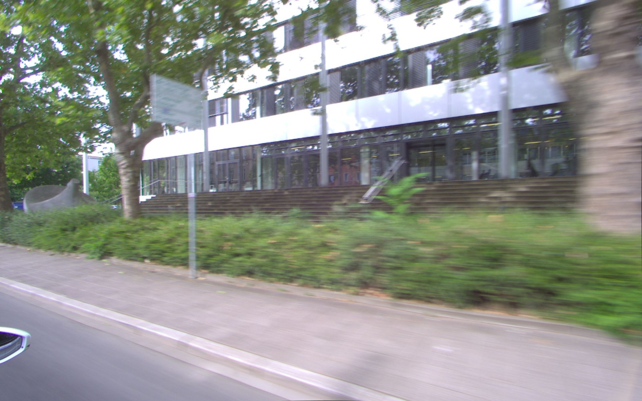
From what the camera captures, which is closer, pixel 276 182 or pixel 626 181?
pixel 626 181

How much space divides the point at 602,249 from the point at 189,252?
6674 mm

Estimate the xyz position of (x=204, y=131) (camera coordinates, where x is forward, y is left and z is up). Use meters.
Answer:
(6.41, 2.29, 1.42)

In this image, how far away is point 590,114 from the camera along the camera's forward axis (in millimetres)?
3878

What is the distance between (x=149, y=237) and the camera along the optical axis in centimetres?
759

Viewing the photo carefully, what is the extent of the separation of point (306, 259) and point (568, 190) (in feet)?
29.8

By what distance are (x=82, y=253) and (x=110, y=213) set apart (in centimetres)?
197

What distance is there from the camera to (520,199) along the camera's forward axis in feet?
32.9

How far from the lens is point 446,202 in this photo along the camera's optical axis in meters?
10.9

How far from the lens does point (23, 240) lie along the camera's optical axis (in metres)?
10.8

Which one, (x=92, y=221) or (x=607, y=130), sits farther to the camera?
(x=92, y=221)

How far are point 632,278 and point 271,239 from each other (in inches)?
223

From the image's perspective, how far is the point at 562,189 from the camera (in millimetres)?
10033

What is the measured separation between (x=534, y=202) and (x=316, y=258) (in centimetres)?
756

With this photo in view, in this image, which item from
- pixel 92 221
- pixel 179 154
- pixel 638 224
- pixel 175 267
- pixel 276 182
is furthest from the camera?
pixel 179 154

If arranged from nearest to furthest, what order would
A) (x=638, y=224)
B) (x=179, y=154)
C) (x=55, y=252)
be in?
1. (x=638, y=224)
2. (x=55, y=252)
3. (x=179, y=154)

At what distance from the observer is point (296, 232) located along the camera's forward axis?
20.2ft

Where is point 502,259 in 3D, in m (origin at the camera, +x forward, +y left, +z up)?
(3.76, -2.07, -0.58)

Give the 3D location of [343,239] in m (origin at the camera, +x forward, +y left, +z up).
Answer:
(5.59, -0.38, -0.54)

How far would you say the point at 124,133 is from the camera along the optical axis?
8756mm

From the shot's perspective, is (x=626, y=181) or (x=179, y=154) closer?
(x=626, y=181)

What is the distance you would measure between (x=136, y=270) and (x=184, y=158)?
23229 millimetres

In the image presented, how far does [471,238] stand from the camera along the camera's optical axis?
410 cm
